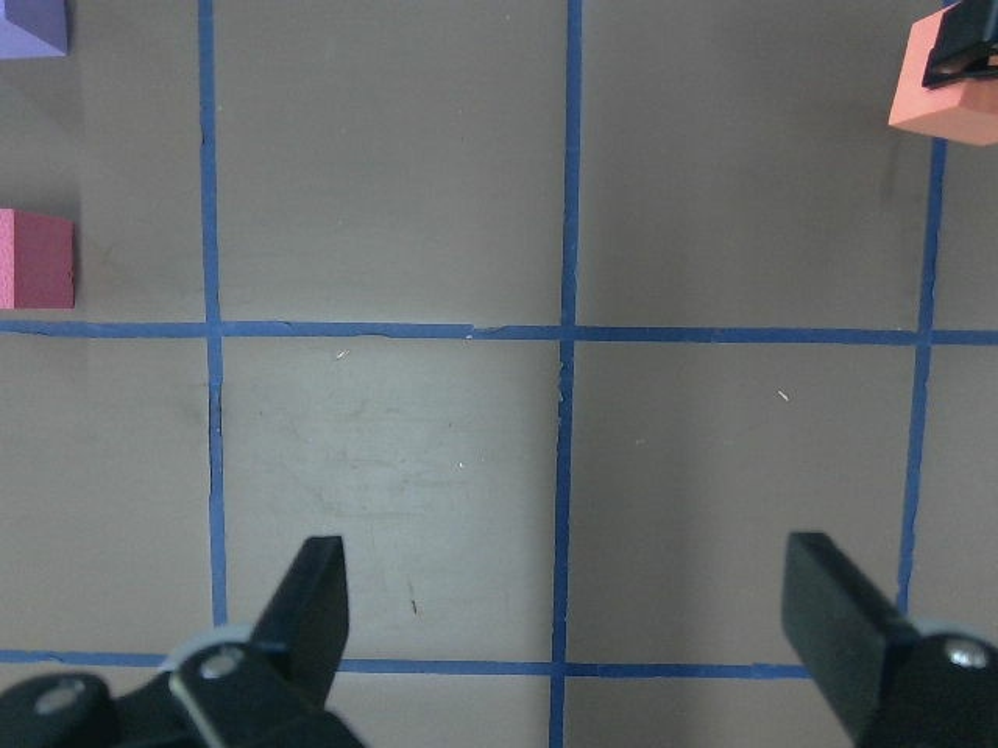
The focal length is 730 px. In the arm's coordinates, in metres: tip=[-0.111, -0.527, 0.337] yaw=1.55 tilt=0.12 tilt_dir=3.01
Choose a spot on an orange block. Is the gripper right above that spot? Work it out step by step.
Orange block: pixel (958, 112)
Where the gripper would land: (534, 387)
Gap right in the picture: about 0.221 m
Gap up in the picture: about 0.153 m
Picture right, in the arm's axes = (cos(yaw), sin(yaw)) = (cos(1.55), sin(1.55)) = (0.021, 1.000)
Picture up, in the arm's axes = (-sin(yaw), cos(yaw)) = (-1.000, 0.021)
Move = gap right * picture right + gap up * picture up = 0.221 * (0.021, 1.000) + 0.153 * (-1.000, 0.021) = (-0.148, 0.224) m
New position = tip + move = (-0.111, -0.527) + (-0.148, 0.224) = (-0.259, -0.303) m
Distance to move = sqrt((-0.148)^2 + 0.224^2) = 0.268 m
Lined up (within 0.02 m)? 0.268 >= 0.02, so no
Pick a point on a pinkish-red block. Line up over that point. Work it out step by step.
Pinkish-red block: pixel (36, 242)
Where the gripper would land: (534, 387)
Gap right in the picture: about -0.311 m
Gap up in the picture: about 0.100 m
Picture right, in the arm's axes = (cos(yaw), sin(yaw)) = (cos(1.55), sin(1.55)) = (0.021, 1.000)
Picture up, in the arm's axes = (-sin(yaw), cos(yaw)) = (-1.000, 0.021)
Move = gap right * picture right + gap up * picture up = -0.311 * (0.021, 1.000) + 0.100 * (-1.000, 0.021) = (-0.107, -0.309) m
New position = tip + move = (-0.111, -0.527) + (-0.107, -0.309) = (-0.218, -0.836) m
Distance to move = sqrt((-0.107)^2 + (-0.309)^2) = 0.327 m
Lined up before the move (within 0.02 m)? 0.327 >= 0.02, so no
